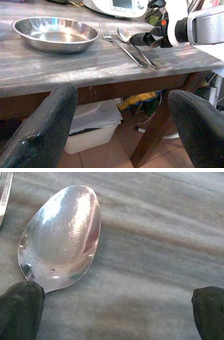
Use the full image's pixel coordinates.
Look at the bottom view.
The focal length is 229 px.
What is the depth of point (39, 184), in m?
0.15
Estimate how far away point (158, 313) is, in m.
0.12
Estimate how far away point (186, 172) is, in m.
0.23
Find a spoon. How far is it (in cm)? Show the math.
Pixel: (61, 238)
Edges: (34, 216), (93, 258)
Size in pixels = sqrt((93 - 34)^2 + (258 - 216)^2) = 72 px
Physical size ≈ 4.0 cm
Distance from the camera = focal length * physical size / size in pixels = 229 * 4.0 / 72 = 12.7 cm
